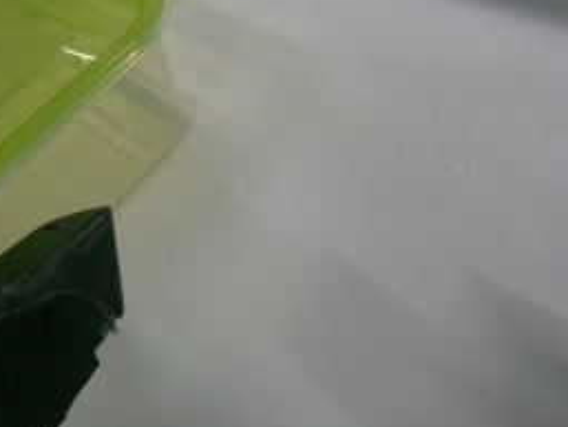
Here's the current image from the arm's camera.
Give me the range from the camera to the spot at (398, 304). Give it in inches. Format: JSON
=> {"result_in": 5.0}
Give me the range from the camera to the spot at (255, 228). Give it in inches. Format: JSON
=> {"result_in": 5.8}
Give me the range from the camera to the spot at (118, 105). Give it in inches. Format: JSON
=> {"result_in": 7.2}
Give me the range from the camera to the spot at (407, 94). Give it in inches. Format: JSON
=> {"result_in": 6.2}
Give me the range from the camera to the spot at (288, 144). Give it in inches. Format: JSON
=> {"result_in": 6.2}
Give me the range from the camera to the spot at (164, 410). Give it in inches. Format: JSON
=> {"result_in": 5.0}
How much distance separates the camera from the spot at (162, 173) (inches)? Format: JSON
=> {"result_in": 6.5}
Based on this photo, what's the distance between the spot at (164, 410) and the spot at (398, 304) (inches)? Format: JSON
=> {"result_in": 2.6}
